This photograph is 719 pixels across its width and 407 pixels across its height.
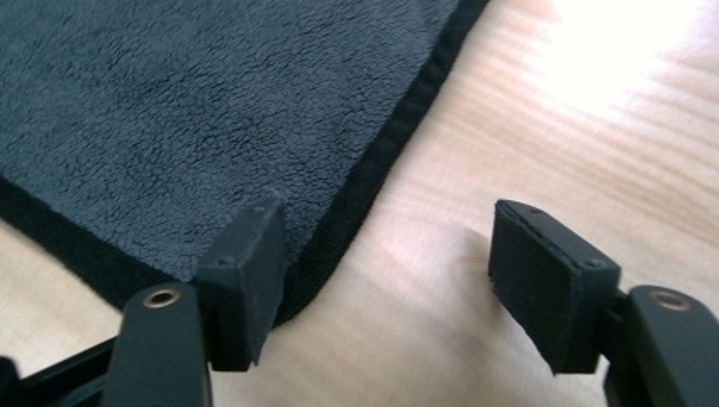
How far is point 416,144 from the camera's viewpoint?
0.130 m

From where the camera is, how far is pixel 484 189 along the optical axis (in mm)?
135

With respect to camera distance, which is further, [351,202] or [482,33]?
[482,33]

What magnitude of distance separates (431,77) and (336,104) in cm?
3.8

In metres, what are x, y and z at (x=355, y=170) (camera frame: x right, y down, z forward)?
(-0.001, -0.010, 0.114)

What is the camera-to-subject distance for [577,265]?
0.068 metres

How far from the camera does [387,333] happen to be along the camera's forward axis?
0.120 meters

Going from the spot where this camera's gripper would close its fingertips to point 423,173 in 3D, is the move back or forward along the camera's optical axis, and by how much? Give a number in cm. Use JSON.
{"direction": "forward", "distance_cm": 2.2}

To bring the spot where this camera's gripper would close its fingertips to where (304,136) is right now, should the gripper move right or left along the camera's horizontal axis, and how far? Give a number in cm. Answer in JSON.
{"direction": "left", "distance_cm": 2.7}

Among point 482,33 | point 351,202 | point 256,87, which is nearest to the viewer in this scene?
point 351,202

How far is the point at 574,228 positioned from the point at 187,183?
0.130m

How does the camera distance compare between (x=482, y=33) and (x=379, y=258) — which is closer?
(x=379, y=258)

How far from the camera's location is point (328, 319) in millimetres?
113

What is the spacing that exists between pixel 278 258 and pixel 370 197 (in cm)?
3.5

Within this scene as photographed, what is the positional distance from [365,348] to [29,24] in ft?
0.670

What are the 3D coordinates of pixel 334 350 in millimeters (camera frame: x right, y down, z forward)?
(-8, 48, 120)

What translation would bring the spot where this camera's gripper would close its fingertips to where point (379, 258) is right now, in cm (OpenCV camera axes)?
(-0.3, 1.1, 0.4)

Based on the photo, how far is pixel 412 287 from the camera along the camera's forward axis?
125 mm

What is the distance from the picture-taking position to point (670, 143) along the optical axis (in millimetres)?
135

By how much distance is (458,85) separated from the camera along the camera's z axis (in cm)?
14.6

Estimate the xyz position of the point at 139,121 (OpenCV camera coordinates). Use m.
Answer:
(-0.076, -0.028, 0.127)

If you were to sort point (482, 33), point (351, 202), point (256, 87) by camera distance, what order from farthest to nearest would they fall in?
point (482, 33) → point (256, 87) → point (351, 202)

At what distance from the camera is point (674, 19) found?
0.515 feet

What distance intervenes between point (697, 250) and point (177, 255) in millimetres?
166

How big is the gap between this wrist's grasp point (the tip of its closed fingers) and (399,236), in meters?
0.016

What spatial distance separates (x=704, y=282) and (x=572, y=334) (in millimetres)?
83

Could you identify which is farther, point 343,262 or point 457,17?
point 457,17
